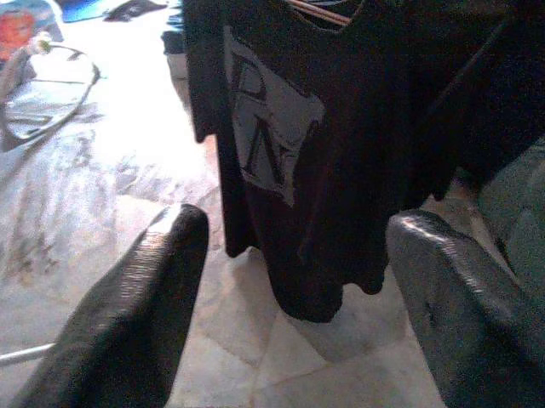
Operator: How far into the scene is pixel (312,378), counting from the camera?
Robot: 29.5 in
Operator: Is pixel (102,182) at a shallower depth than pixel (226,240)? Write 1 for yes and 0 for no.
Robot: 0
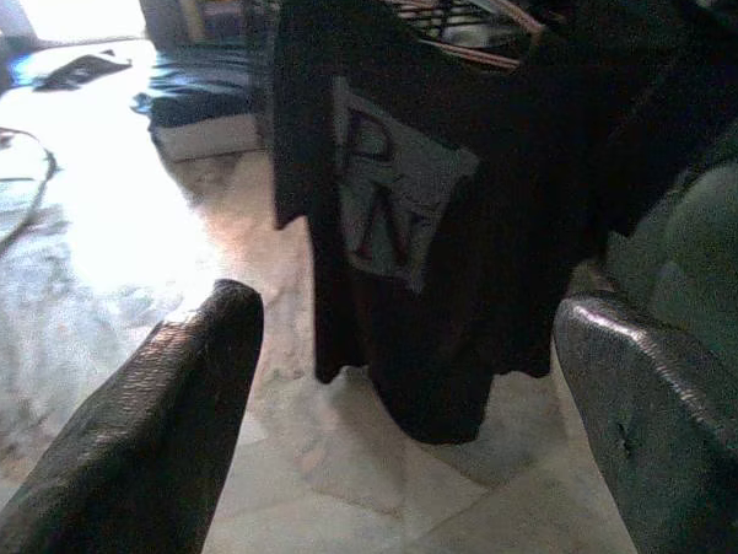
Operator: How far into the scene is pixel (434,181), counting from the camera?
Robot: 23.1 in
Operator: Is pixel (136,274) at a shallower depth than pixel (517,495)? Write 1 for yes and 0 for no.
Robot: 0
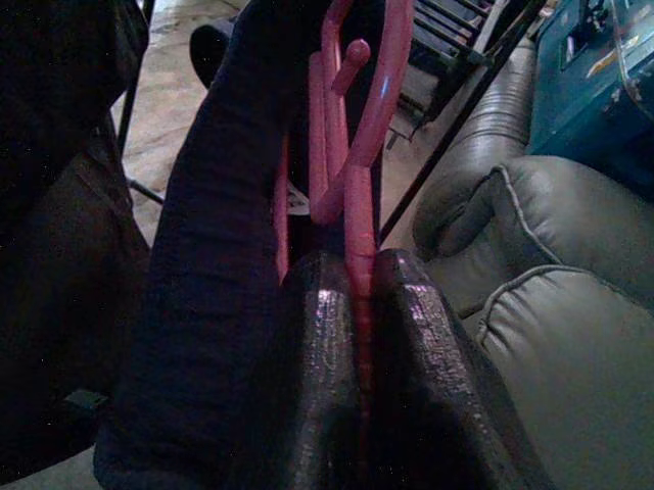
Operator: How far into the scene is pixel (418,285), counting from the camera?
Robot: 2.9 in
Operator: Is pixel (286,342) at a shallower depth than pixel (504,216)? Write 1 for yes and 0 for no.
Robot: 1
